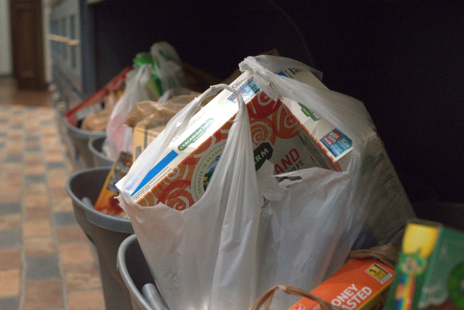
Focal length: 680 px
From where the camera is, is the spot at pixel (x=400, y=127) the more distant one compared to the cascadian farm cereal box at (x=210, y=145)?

Yep

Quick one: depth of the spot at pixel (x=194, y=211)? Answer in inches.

39.4 in

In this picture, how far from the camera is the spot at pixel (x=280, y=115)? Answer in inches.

42.1 in

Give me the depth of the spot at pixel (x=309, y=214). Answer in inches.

39.0 in

